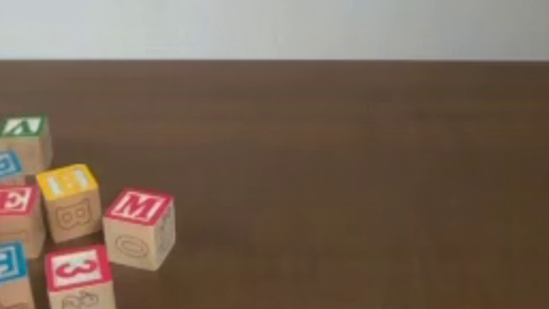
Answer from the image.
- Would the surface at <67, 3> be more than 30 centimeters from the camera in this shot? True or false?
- true
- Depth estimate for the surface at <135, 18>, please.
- 61.1 centimeters
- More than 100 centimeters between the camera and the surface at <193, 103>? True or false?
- false
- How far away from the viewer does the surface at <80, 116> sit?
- 53.4 centimeters
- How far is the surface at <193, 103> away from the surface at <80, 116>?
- 9.1 centimeters
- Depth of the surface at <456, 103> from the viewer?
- 56.7 centimeters
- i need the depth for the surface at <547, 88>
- 59.5 centimeters
